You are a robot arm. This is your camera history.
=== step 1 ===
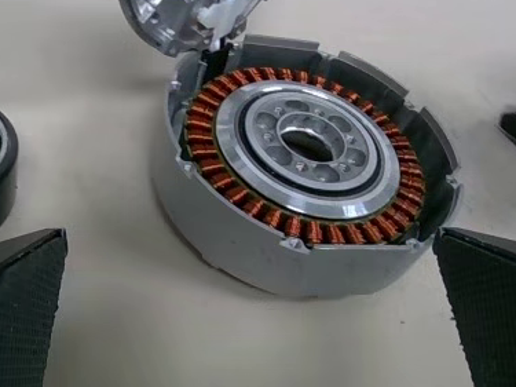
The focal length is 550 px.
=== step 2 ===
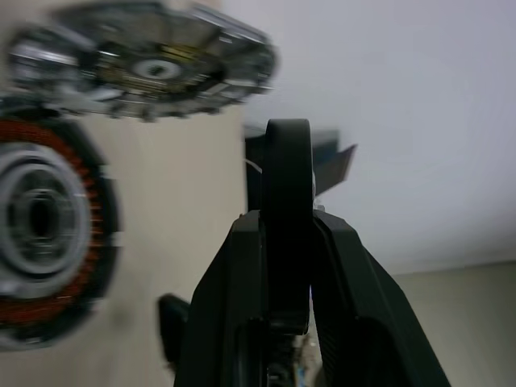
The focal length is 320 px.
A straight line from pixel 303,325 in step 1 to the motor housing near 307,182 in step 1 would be 4.0cm long.
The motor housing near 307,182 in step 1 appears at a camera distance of 15.7cm.
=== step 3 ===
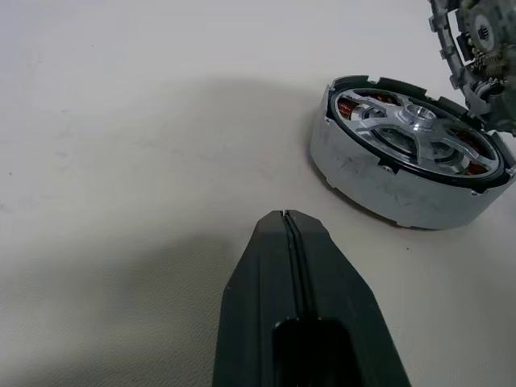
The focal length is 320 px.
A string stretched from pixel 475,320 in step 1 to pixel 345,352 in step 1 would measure 6.3cm.
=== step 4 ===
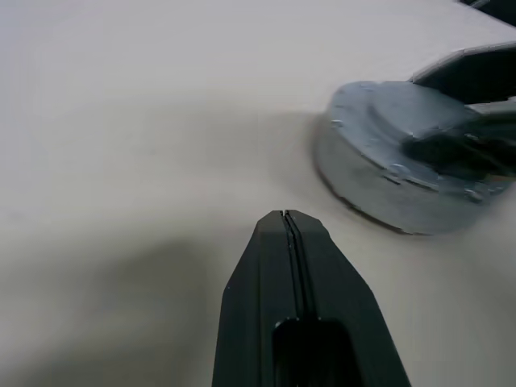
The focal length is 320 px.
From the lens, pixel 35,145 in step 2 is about 13.0cm away.
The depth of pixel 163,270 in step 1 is 15.1cm.
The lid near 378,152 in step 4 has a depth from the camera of 13.2cm.
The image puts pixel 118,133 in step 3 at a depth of 15.2cm.
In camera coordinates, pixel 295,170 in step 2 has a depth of 9.0cm.
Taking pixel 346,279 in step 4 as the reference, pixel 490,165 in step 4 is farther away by 5.6cm.
